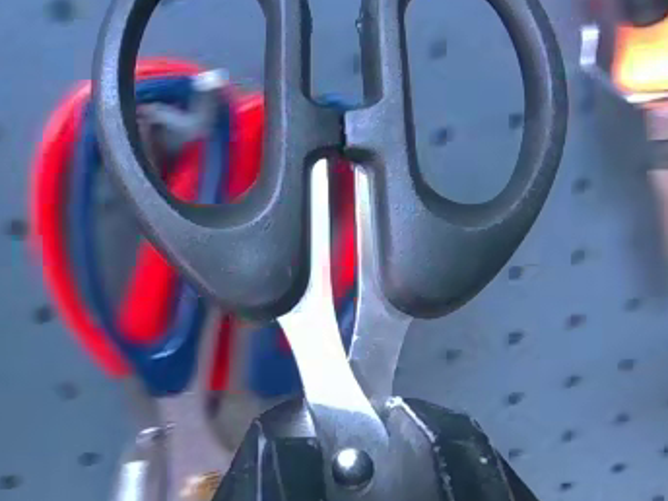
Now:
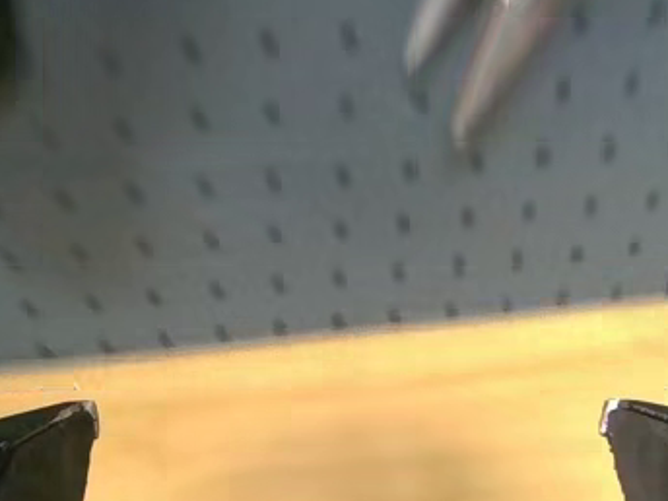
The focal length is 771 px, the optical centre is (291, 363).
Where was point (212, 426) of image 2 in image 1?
out of view
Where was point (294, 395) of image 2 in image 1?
out of view
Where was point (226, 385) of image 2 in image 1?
out of view
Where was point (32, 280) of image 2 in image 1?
out of view
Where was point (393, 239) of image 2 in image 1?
out of view
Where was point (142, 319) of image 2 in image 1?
out of view
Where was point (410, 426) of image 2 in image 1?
out of view
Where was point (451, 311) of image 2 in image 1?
out of view
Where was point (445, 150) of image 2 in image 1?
out of view
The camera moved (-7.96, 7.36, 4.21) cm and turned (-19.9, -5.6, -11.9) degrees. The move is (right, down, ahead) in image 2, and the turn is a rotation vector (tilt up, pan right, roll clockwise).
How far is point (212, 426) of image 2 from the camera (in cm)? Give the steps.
Match in image 1: out of view, so can't triangulate
Estimated depth ≈ 28.9 cm
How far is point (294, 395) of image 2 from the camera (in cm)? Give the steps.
Match in image 1: out of view, so can't triangulate
Estimated depth ≈ 29.7 cm
